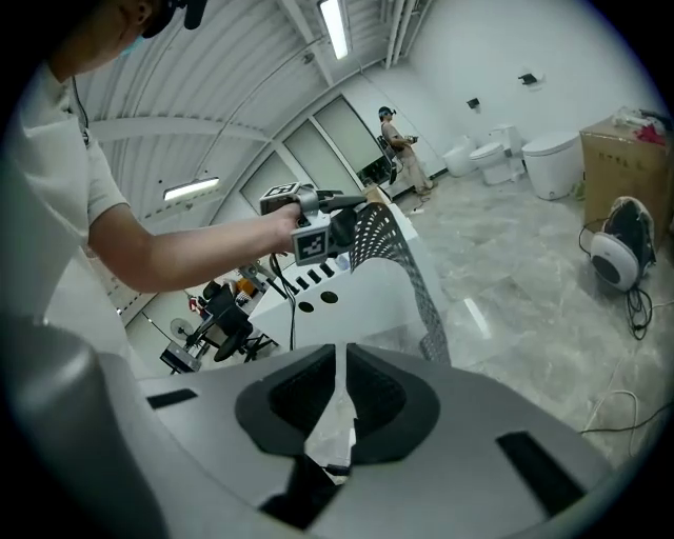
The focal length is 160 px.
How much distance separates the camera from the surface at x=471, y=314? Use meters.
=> 0.739 meters
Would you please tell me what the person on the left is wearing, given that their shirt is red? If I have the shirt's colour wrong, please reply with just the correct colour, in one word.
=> White
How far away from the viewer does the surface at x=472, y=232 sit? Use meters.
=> 1.170 meters
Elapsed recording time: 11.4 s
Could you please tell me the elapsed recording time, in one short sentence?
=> The elapsed recording time is 11.4 s.
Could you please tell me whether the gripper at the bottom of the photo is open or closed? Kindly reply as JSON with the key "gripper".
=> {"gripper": "open"}
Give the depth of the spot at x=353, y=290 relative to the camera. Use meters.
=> 0.869 meters
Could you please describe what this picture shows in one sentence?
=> A fisheye view of a room with a glossy tiled floor, where a person holds a device with square black-and-white markers near a dark sheet full of holes, while another person stands in the background near some toilets.
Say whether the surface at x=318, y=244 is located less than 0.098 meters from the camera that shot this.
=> no
